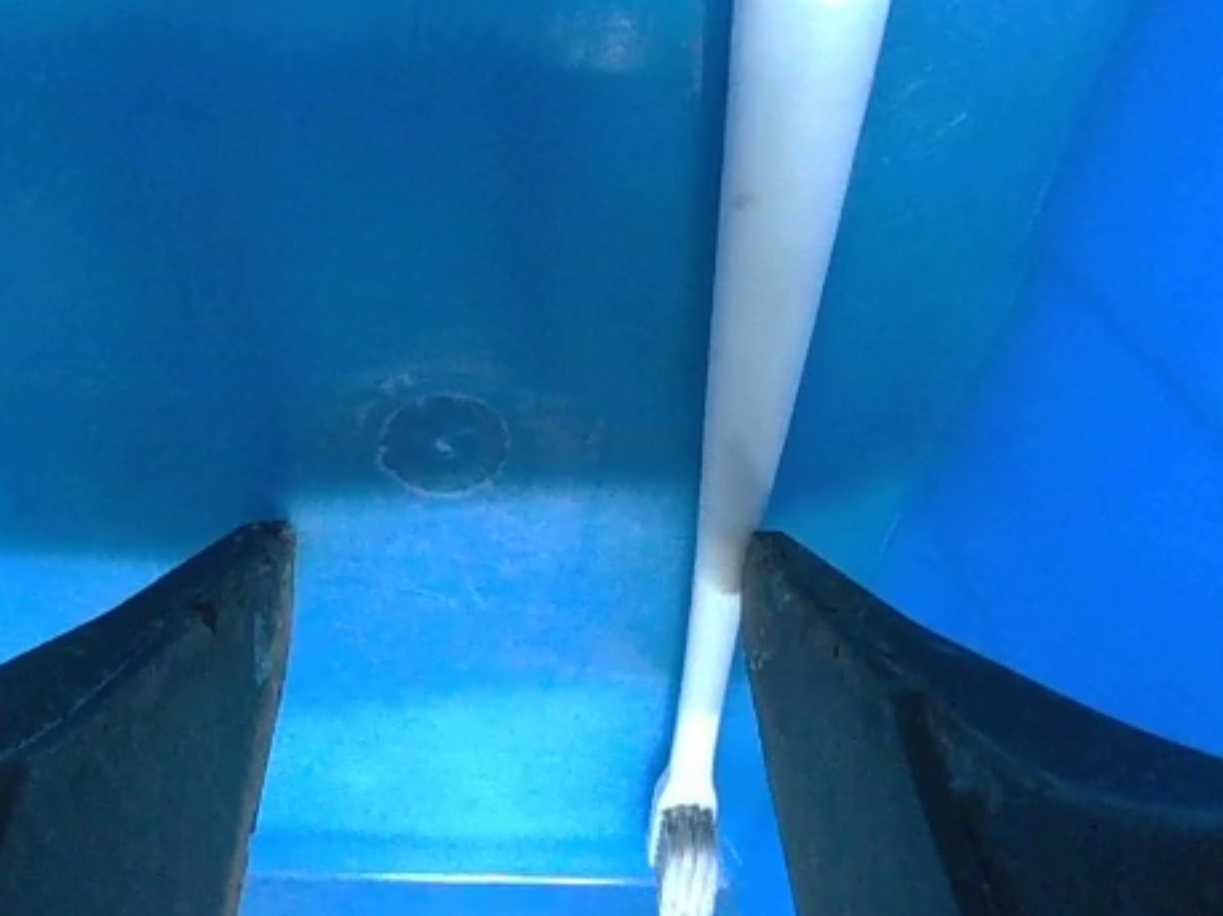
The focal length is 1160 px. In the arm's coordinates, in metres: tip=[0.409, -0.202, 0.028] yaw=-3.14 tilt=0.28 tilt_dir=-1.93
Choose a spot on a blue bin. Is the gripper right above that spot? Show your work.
Blue bin: at (65, 134)
Going straight down, the gripper lands at: (507, 527)
Gap right in the picture ≈ -0.045 m
Gap up in the picture ≈ 0.056 m
Picture right, in the arm's axes = (cos(yaw), sin(yaw)) = (cos(-3.14), sin(-3.14)) = (-1.000, -0.002)
Picture up, in the arm's axes = (-sin(yaw), cos(yaw)) = (0.002, -1.000)
Move = gap right * picture right + gap up * picture up = -0.045 * (-1.000, -0.002) + 0.056 * (0.002, -1.000) = (0.045, -0.056) m
Target = tip + move = (0.409, -0.202) + (0.045, -0.056) = (0.454, -0.258) m
Length of the move = sqrt(0.045^2 + (-0.056)^2) = 0.072 m
Lined up (within 0.02 m)? 0.072 >= 0.02, so no
